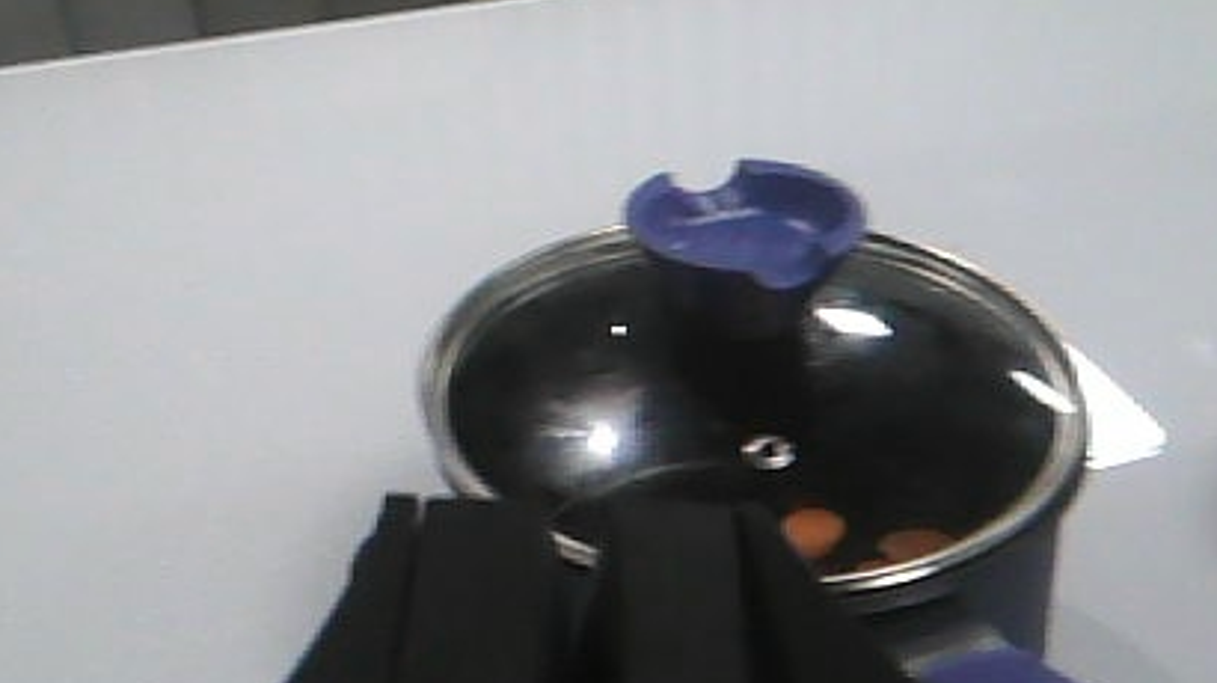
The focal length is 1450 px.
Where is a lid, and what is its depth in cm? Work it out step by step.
Location: (550, 402)
Edges: (425, 400), (1084, 416)
Size in pixels = sqrt((1084 - 425)**2 + (416 - 400)**2) = 659 px
Physical size ~ 16.6 cm
Distance = focal length * physical size / size in pixels = 1450 * 16.6 / 659 = 36.5 cm
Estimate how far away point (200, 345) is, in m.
0.578
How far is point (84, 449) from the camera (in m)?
0.522
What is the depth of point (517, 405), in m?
0.382
